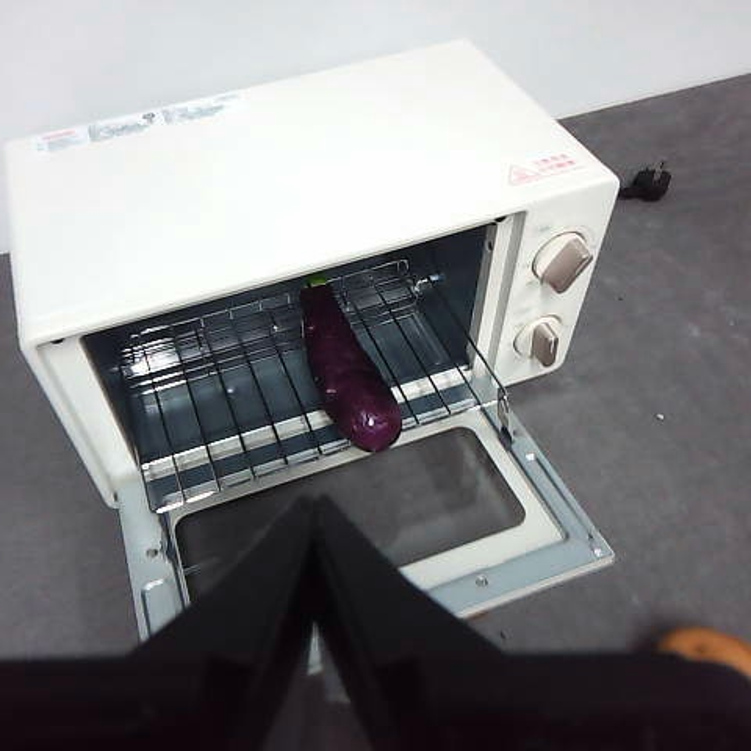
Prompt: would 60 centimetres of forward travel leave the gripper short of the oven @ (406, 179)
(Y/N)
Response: N.

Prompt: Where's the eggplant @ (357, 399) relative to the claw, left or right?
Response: right

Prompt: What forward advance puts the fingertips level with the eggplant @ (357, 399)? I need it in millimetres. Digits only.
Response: 303

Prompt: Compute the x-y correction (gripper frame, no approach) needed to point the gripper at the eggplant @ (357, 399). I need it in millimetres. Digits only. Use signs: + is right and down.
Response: [27, 97]

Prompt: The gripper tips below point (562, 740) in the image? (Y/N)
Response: N.

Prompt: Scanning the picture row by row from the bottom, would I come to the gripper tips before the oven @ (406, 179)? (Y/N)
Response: Y.

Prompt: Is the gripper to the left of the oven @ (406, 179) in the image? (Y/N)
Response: Y.

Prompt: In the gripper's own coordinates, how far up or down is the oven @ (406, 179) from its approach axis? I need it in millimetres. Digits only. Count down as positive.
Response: -32

